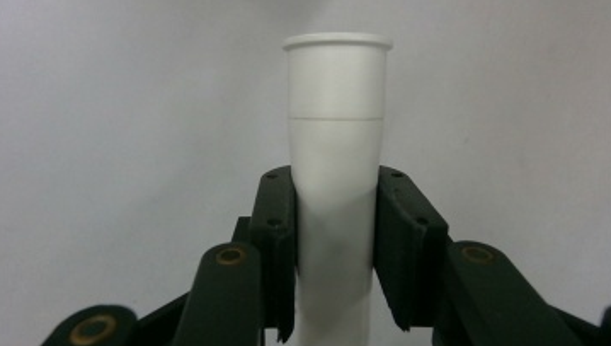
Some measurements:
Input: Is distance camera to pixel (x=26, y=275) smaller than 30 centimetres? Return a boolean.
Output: true
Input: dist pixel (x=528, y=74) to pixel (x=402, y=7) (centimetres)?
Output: Best guess: 6.2 centimetres.
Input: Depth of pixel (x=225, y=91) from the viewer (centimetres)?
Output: I'd say 15.5 centimetres.
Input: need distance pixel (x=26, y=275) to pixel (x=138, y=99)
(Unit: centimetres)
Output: Somewhere around 8.3 centimetres.
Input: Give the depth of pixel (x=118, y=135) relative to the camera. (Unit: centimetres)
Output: 15.1 centimetres from the camera.
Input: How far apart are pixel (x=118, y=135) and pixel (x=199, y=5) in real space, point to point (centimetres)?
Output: They're about 6.5 centimetres apart.
